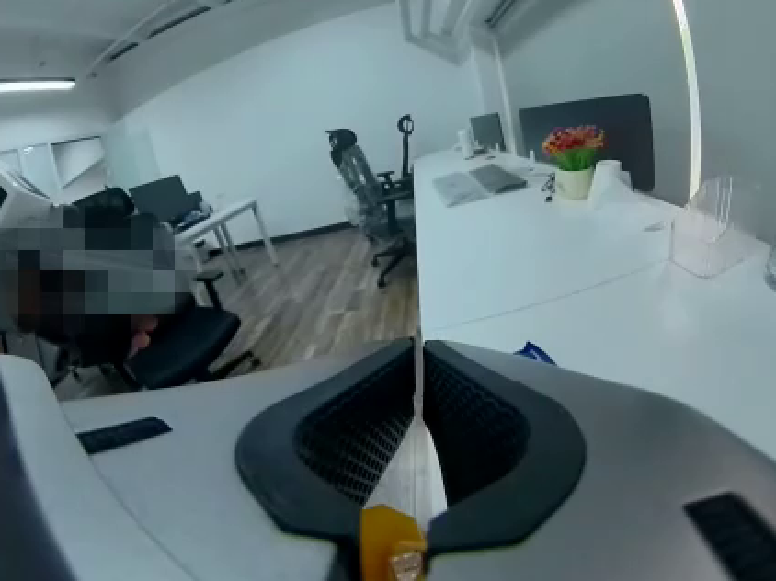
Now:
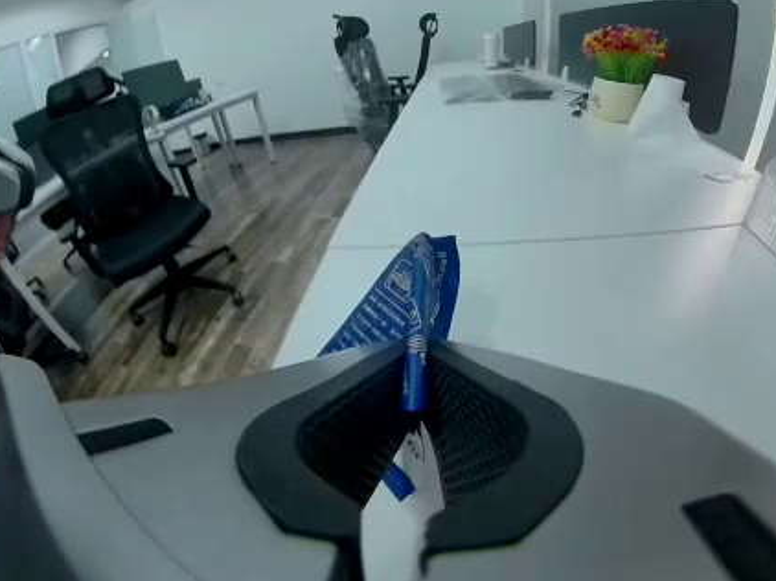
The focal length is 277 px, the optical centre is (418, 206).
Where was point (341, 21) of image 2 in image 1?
[332, 134]
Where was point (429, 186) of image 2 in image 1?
[467, 280]
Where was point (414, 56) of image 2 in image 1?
[398, 154]
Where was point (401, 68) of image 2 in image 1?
[387, 166]
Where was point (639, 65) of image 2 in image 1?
[586, 155]
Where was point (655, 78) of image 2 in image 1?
[599, 163]
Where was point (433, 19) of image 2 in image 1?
[408, 119]
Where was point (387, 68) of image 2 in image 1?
[374, 168]
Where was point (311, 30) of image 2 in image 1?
[299, 139]
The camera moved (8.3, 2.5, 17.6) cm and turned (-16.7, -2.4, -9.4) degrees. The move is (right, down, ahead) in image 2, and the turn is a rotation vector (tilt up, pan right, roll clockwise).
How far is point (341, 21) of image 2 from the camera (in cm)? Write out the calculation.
Match in image 1: (332, 134)
Lens distortion: too large to triangulate
Depth ≈ 153.3 cm
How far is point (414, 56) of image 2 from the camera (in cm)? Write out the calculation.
Match in image 1: (398, 154)
Lens distortion: too large to triangulate
Depth ≈ 268.5 cm
